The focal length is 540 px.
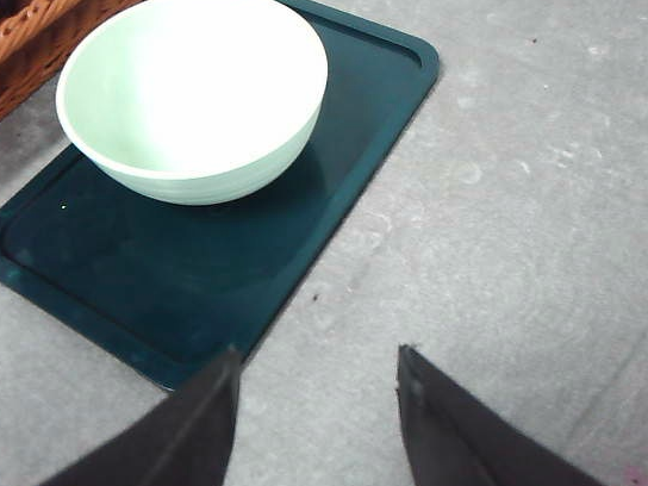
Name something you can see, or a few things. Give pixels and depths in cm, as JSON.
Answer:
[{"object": "wicker basket", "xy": [33, 35], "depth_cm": 29.7}, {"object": "dark tray", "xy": [318, 201], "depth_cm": 29.7}, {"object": "green bowl", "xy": [193, 94], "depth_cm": 31.5}]

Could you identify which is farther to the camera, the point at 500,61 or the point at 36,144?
the point at 500,61

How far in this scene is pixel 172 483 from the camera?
0.262ft

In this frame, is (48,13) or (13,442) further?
(48,13)

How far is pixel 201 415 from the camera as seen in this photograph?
9.3 centimetres

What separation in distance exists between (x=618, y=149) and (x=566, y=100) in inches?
1.77

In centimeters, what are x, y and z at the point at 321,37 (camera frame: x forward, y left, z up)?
(36.7, 0.2, 14.0)

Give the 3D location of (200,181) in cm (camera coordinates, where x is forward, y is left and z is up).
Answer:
(23.7, 5.5, 2.7)

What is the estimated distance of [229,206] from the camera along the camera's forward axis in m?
0.297

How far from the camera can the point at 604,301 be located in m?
0.269

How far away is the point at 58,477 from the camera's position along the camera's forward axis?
74 mm

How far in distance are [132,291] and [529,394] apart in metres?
0.195

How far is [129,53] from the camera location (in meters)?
0.290

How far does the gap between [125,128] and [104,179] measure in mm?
36

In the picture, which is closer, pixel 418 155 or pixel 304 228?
pixel 304 228

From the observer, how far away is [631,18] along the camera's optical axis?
376 millimetres

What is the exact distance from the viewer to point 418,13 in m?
0.382

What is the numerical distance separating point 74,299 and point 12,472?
0.080 m
